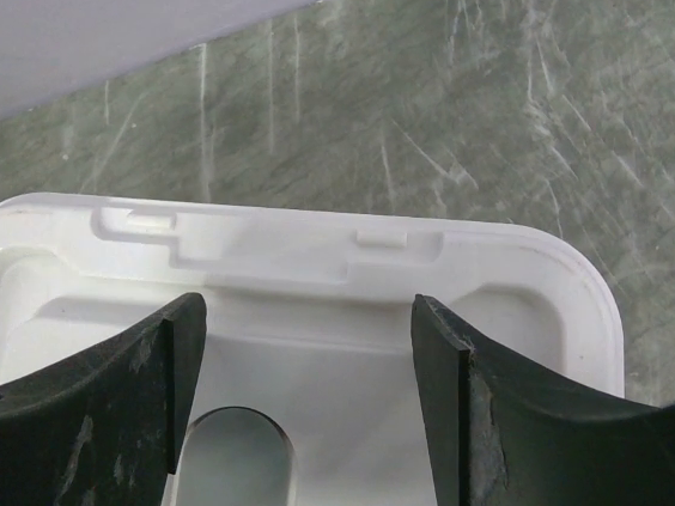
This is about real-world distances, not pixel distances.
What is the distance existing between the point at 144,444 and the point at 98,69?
0.299 m

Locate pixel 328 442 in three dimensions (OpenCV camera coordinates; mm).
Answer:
(-3, 56, 155)

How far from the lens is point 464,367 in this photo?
0.095 metres

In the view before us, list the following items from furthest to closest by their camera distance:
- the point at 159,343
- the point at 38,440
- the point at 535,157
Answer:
the point at 535,157, the point at 159,343, the point at 38,440

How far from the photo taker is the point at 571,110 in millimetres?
314

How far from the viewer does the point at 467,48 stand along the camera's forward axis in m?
0.324

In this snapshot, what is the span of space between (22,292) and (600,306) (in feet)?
0.600

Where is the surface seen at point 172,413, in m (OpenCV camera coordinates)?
(-0.040, 0.039, 0.125)

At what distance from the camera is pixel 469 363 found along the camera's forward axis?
9.4cm

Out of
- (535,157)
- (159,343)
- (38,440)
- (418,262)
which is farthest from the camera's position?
(535,157)

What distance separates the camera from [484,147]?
0.314m

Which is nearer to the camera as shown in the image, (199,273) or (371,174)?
(199,273)

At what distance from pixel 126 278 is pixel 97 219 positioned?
0.022 m

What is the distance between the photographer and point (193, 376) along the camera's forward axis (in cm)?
14.3

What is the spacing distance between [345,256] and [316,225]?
0.043 feet

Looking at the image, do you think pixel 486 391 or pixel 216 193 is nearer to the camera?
pixel 486 391

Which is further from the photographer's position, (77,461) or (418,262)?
(418,262)

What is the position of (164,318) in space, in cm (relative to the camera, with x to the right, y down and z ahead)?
(-4.2, 1.6, 12.5)

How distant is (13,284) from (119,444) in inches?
4.28

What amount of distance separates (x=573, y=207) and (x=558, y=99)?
0.221 ft

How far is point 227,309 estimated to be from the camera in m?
0.163

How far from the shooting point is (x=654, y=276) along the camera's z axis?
0.973 ft

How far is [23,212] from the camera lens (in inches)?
6.66
